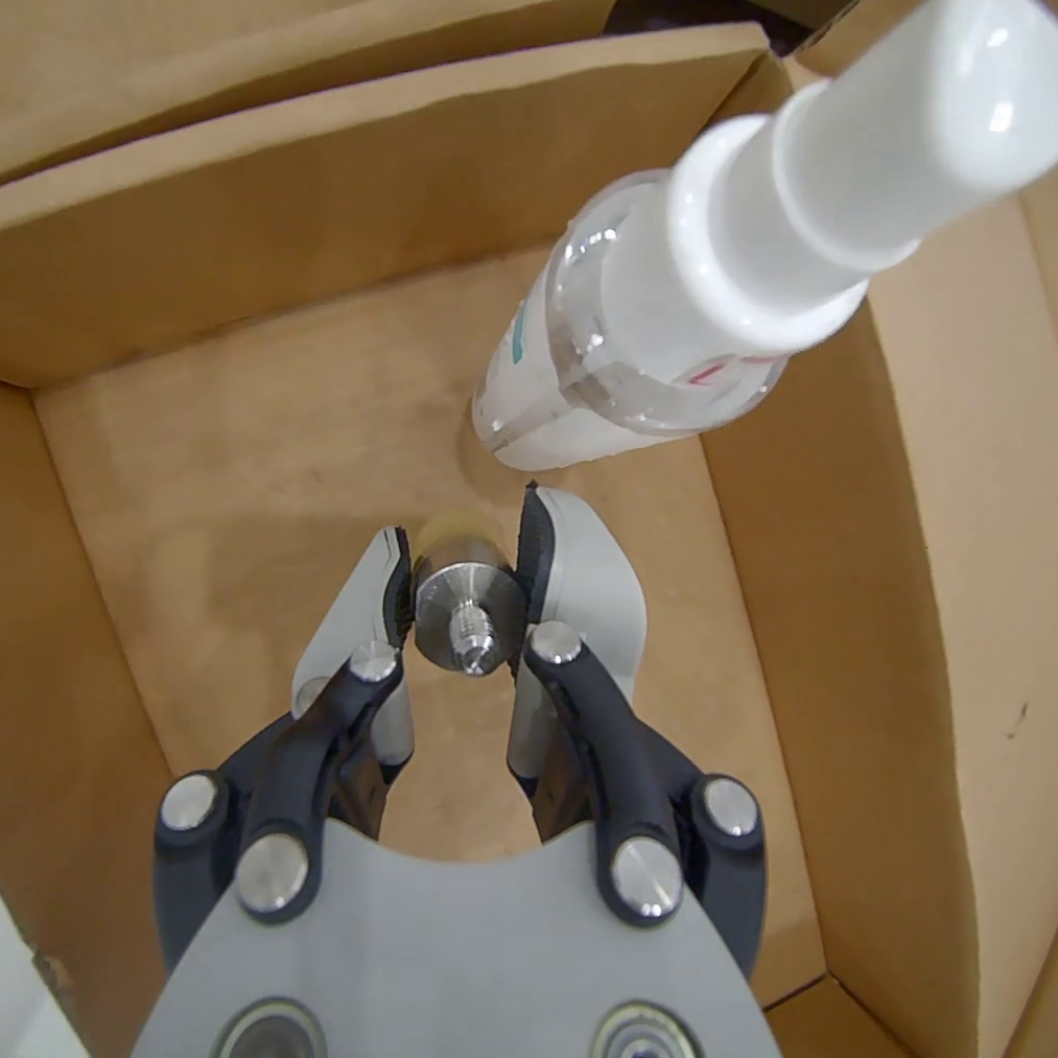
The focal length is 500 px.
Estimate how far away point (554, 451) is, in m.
0.117
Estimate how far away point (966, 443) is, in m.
0.130
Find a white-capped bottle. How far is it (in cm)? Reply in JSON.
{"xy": [665, 334], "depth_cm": 6.0}
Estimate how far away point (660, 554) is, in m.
0.176
